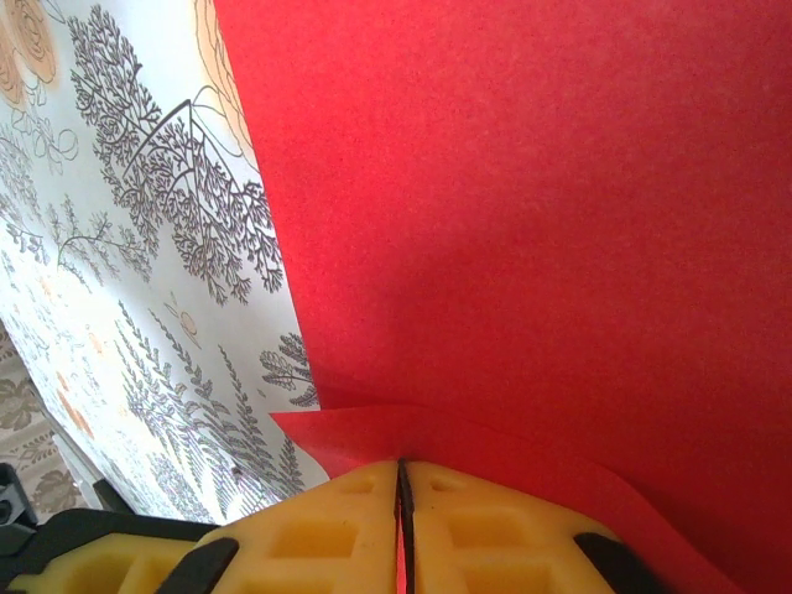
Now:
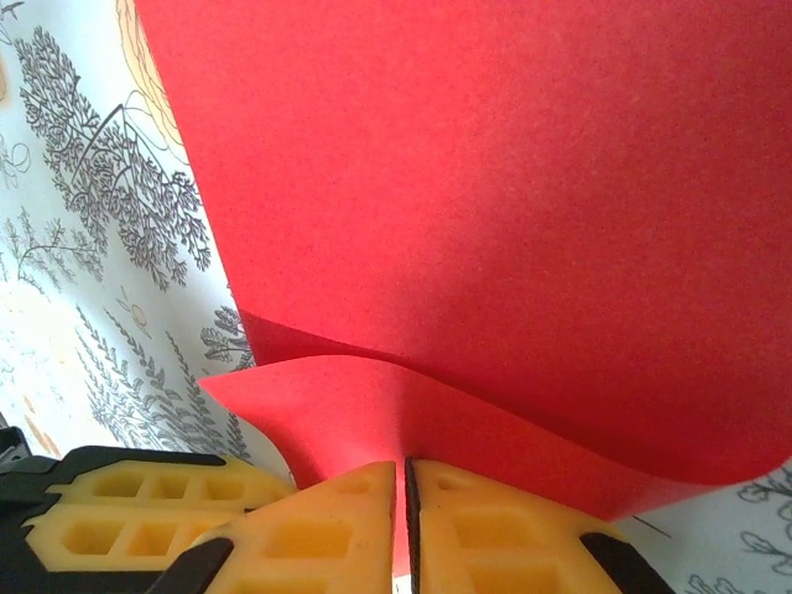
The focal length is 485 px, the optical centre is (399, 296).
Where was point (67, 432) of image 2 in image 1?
[100, 416]
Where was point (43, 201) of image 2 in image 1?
[90, 192]
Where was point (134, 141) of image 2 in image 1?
[200, 142]
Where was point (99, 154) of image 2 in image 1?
[157, 151]
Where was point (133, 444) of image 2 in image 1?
[169, 443]
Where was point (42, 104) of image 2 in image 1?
[95, 91]
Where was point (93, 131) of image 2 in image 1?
[152, 126]
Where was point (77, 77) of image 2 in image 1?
[138, 65]
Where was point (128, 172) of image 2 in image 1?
[189, 175]
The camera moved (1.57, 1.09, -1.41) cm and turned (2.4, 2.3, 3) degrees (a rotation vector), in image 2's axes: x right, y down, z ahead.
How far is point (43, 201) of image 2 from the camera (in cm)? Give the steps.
Same point in image 1: (90, 192)
Lens distortion: small
With the camera's turn undone = (90, 192) rotated by (-2.4, -2.3, -3) degrees = (60, 228)
Parallax in y = 228 - 201 = 27 px
Pixels from centre = 228 - 296 = -68 px
Depth = (focal length · move down - pixels from centre · move ahead) / parallax = (485 · 1.09 - (-68) · (-1.41)) / 27 = (528.65 - 95.88) / 27 = 432.77 / 27 = 16.0 cm
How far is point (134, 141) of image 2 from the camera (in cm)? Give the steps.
Same point in image 1: (200, 142)
Lens distortion: small
With the camera's turn undone = (200, 142) rotated by (-2.4, -2.3, -3) degrees = (172, 173)
Parallax in x = 172 - 134 = 38 px
Pixels from centre = 172 - 399 = -227 px
Depth = (focal length · move right - pixels from centre · move ahead) / parallax = (485 · 1.57 - (-227) · (-1.41)) / 38 = (761.45 - 320.07) / 38 = 441.38 / 38 = 11.6 cm
